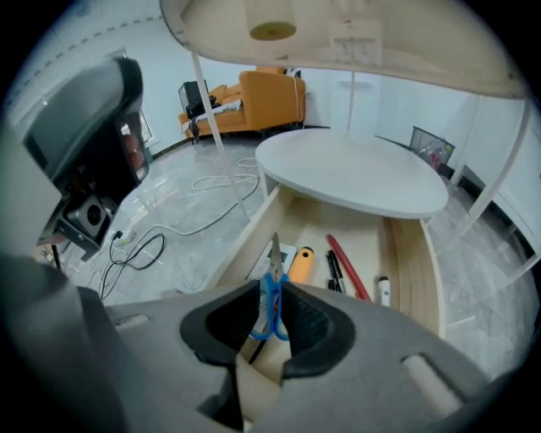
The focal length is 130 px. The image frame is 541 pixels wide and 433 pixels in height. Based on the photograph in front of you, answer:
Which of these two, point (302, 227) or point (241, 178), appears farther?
point (241, 178)

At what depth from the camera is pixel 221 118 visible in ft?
2.867

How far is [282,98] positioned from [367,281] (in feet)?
3.908

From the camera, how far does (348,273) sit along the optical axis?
162 millimetres

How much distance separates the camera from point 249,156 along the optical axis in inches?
32.72

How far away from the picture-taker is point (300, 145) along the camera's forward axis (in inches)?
10.79

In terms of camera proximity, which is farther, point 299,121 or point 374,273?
point 299,121

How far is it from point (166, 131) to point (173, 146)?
353 millimetres

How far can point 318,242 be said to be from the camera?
20.9cm

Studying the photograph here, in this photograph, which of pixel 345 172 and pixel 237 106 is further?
pixel 237 106

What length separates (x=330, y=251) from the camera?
0.183m

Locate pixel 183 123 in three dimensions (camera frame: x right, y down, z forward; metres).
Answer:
(-1.309, -1.398, 1.432)

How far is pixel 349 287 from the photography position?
0.151 metres

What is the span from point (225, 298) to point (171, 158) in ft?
6.892

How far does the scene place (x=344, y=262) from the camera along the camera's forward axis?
0.564 ft

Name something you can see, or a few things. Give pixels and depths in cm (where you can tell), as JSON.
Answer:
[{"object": "table shelf", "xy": [355, 173], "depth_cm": 16.3}, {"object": "red pen", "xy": [347, 260], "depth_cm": 17.3}, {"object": "scissors", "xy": [275, 258], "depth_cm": 17.9}, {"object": "white marker", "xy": [382, 290]}, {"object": "drawer", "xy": [416, 254]}]

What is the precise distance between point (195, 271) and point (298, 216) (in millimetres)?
296

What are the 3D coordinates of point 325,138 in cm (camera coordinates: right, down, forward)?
(15.3, -22.6, 31.5)
